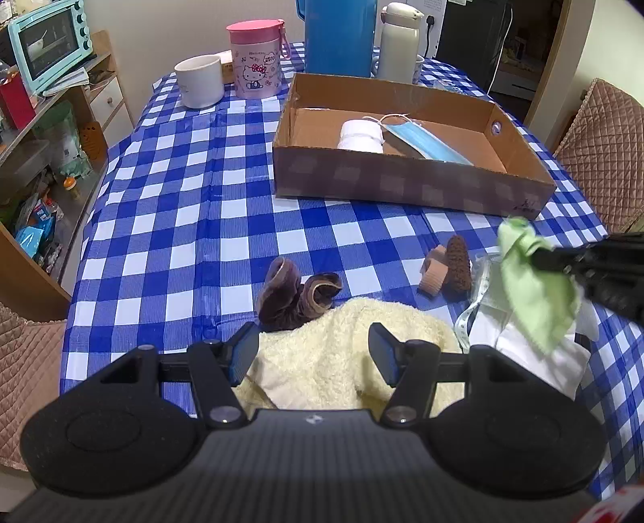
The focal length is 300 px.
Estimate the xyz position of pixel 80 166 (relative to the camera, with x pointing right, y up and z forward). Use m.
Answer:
(-0.832, 0.315, 0.797)

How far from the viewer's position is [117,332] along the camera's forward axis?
0.225 m

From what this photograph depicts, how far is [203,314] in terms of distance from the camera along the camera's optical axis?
242mm

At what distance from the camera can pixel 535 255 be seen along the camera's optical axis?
0.193 m

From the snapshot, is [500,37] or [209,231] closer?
[209,231]

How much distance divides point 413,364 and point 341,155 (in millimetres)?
226

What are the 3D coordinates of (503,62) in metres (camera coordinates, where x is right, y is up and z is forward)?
(2.009, 2.047, 2.214)

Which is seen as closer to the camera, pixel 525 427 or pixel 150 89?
pixel 525 427

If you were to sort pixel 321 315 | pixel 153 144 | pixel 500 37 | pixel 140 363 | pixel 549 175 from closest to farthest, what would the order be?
pixel 140 363
pixel 321 315
pixel 549 175
pixel 153 144
pixel 500 37

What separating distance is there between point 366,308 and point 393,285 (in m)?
0.065

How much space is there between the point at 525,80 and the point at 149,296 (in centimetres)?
394.6

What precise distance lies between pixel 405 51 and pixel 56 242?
3.180 feet

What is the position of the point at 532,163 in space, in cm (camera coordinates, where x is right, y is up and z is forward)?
(29.6, 12.3, 31.4)

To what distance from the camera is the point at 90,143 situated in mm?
821

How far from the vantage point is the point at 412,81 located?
478 millimetres

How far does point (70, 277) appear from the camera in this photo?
648 mm

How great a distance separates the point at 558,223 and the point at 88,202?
118.5 centimetres

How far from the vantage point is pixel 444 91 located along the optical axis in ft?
1.292

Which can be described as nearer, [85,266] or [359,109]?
[85,266]

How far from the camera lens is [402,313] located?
8.51 inches

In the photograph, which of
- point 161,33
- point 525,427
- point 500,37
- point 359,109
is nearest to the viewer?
point 525,427

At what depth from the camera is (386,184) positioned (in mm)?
299

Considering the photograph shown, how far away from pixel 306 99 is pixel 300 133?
81mm
